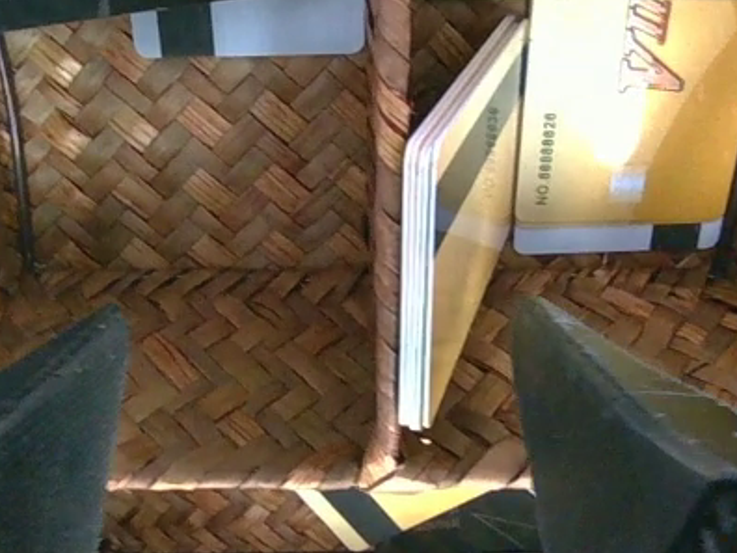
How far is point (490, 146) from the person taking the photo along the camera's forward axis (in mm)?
169

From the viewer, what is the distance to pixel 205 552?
0.271 metres

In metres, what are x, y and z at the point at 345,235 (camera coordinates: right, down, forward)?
(-0.007, -0.011, 0.214)

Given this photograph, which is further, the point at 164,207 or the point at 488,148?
the point at 164,207

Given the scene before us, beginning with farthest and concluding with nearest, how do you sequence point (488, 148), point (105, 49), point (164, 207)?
1. point (164, 207)
2. point (105, 49)
3. point (488, 148)

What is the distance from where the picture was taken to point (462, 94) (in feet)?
0.474

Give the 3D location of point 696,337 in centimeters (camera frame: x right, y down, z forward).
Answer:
(7.7, 1.4, 19.6)

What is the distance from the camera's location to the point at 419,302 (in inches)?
5.39

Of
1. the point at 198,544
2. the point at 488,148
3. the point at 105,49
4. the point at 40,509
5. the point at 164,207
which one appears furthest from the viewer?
the point at 198,544

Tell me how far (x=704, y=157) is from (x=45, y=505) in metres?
0.172

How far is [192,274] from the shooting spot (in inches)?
8.50

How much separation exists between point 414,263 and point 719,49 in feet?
0.353

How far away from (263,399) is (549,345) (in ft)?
0.240

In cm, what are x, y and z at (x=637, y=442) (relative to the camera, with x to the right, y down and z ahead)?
(3.0, 1.9, 9.4)

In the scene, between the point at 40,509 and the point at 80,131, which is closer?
the point at 40,509

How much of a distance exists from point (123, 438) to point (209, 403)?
0.019 meters

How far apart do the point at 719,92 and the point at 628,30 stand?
2.9 centimetres

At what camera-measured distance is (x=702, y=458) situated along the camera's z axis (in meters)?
0.082

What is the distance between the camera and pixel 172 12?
181mm

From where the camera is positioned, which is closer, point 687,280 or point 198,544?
point 687,280

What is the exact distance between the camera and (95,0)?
0.147 m

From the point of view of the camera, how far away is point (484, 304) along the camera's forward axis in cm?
20.8

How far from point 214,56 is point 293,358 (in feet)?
0.243
